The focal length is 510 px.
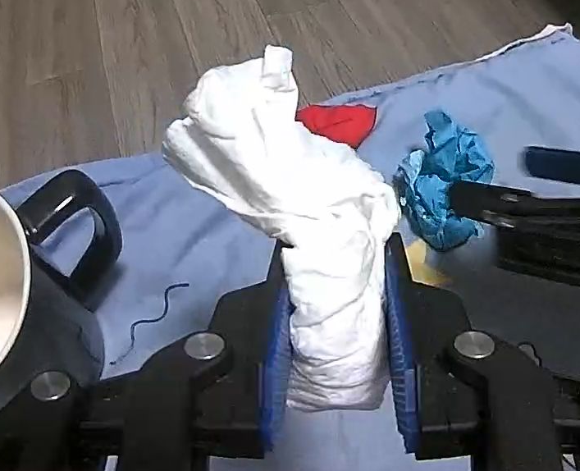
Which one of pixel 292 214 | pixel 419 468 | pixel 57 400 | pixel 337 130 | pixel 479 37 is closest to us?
pixel 57 400

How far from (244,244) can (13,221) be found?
133 millimetres

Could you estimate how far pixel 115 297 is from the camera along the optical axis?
0.256 m

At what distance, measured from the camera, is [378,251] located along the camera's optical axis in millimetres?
115

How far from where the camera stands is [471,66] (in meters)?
0.335

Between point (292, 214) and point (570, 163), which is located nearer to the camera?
point (292, 214)

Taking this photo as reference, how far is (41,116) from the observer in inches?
23.08

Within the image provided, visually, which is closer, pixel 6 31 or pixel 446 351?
pixel 446 351

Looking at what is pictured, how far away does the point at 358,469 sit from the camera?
0.763 ft

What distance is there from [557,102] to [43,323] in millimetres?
348

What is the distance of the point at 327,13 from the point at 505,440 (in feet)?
2.332

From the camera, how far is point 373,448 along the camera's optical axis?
9.34 inches

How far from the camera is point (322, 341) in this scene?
108 mm

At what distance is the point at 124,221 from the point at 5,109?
46.1 centimetres

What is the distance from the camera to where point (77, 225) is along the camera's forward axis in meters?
0.262

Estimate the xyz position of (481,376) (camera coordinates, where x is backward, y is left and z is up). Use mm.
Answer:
(-75, -30, -24)

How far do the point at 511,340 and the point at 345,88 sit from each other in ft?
1.461

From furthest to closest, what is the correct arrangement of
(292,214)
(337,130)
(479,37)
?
1. (479,37)
2. (337,130)
3. (292,214)

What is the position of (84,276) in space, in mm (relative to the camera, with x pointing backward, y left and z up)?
(-239, 102, -24)

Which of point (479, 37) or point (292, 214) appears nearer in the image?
point (292, 214)

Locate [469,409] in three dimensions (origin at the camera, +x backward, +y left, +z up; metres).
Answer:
(-0.073, -0.027, -0.028)

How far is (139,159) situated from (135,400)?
0.232m

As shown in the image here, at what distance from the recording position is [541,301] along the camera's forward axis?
0.266 meters
